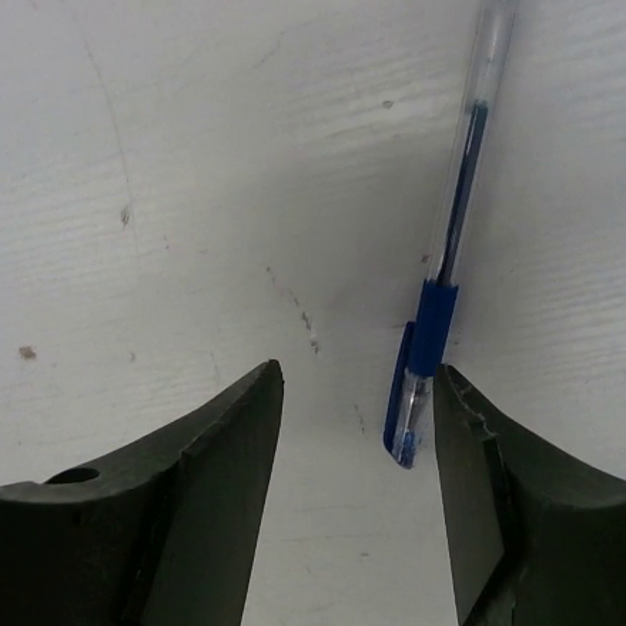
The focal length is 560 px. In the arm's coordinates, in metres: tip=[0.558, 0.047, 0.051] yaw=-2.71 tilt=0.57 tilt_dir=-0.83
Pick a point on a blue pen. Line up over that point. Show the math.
Blue pen: at (425, 335)
Going straight down, the gripper lands at: (379, 334)
Gap right in the picture: about 0.016 m
Gap up in the picture: about 0.005 m
Picture right, in the arm's axes = (cos(yaw), sin(yaw)) = (cos(-2.71), sin(-2.71)) = (-0.908, -0.418)
Picture up, in the arm's axes = (-sin(yaw), cos(yaw)) = (0.418, -0.908)
Move = gap right * picture right + gap up * picture up = 0.016 * (-0.908, -0.418) + 0.005 * (0.418, -0.908) = (-0.012, -0.011) m
New position = tip + move = (0.558, 0.047) + (-0.012, -0.011) = (0.546, 0.036) m
Distance to move = sqrt((-0.012)^2 + (-0.011)^2) = 0.016 m
Lined up already (within 0.02 m)? 0.016 < 0.02, so yes
